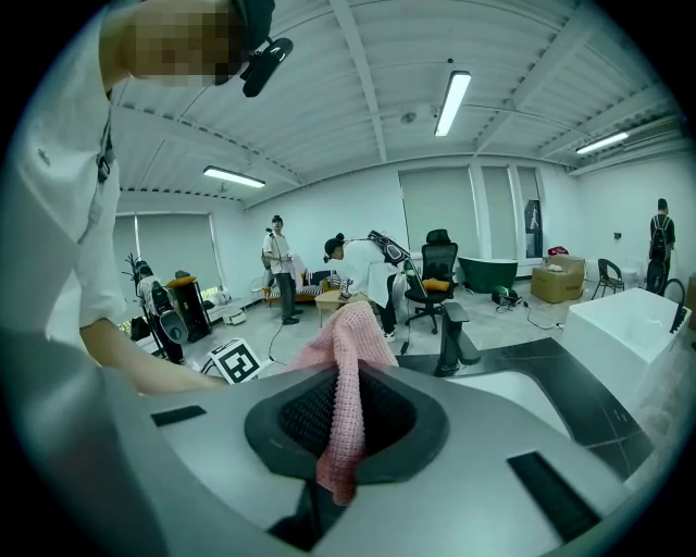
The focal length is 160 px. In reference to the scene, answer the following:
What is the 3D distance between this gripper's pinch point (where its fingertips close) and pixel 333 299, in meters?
2.15

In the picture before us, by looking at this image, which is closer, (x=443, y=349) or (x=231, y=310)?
(x=443, y=349)

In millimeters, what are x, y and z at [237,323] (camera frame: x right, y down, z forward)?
(-2360, 916, 2926)

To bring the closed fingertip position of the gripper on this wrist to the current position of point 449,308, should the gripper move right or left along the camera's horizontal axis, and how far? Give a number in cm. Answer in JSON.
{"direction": "right", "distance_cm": 23.9}

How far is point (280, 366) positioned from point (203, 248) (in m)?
3.31

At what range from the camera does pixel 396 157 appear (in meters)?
2.73

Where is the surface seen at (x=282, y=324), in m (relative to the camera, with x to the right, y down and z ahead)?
(-1.225, 0.799, 2.700)

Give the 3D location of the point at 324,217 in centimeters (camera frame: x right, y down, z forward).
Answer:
(-60.2, -138.2, 346.7)

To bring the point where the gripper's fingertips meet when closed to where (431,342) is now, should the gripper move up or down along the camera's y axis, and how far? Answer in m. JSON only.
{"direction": "down", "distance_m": 0.635}

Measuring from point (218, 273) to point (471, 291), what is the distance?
5481mm

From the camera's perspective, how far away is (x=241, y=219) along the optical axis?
373.6 centimetres

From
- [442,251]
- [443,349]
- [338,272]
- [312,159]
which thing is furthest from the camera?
[338,272]

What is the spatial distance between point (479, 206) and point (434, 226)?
107.2cm

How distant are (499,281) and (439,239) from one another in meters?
1.61

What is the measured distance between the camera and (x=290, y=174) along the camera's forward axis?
115.82 inches

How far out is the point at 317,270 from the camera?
3.75 m

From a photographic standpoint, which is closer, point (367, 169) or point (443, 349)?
point (443, 349)

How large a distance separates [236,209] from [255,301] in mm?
2511

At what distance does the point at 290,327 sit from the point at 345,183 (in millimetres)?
3073

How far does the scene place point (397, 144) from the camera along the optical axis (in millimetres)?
2478

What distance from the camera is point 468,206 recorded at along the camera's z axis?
2.86 m

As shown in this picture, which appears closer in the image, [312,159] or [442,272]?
[442,272]

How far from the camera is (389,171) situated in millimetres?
2986

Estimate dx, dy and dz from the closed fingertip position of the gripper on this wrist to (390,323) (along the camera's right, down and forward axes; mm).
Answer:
(441, 439, 1651)

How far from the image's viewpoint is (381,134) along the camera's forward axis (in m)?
1.92

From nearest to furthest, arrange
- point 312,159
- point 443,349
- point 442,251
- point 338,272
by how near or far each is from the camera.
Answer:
point 443,349
point 442,251
point 312,159
point 338,272

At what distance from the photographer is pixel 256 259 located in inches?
160.81
